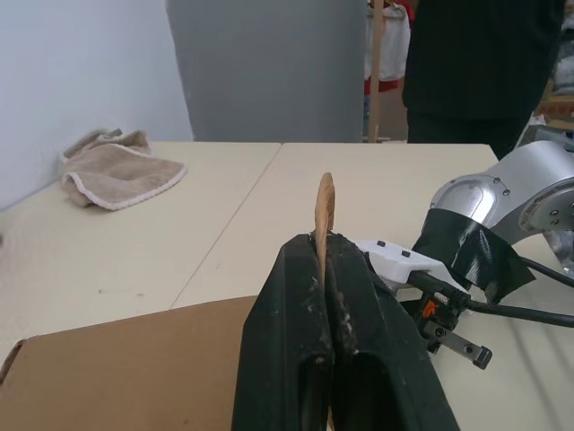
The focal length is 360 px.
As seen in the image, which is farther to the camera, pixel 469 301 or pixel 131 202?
pixel 131 202

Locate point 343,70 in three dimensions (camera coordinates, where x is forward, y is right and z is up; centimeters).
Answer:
(92.1, 14.4, 38.4)

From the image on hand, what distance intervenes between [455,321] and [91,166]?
0.583 metres

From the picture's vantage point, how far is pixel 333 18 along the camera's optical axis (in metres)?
0.858

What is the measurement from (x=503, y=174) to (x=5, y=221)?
635mm

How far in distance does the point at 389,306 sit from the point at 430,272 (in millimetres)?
151

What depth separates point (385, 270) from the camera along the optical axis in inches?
7.78

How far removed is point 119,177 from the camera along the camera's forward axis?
1.932 ft

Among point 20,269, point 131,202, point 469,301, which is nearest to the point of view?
point 469,301

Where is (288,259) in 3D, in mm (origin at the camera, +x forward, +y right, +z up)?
(74, 0, -9)

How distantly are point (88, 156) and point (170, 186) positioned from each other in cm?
15.5

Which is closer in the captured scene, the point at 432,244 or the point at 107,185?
the point at 432,244

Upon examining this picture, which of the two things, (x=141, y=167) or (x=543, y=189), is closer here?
(x=543, y=189)

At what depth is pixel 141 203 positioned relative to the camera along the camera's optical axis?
539 mm

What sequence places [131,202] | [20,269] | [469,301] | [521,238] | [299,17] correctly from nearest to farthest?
[469,301] → [521,238] → [20,269] → [131,202] → [299,17]

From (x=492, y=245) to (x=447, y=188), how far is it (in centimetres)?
6.2

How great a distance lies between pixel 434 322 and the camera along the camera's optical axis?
201mm

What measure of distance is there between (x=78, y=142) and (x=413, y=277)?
2.201 feet

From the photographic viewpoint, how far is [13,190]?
1.844 ft

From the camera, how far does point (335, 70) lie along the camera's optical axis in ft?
2.994

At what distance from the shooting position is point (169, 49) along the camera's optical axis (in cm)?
87.3

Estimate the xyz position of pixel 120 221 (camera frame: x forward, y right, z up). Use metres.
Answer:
(0.498, -0.236, -0.006)

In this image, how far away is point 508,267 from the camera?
0.235m
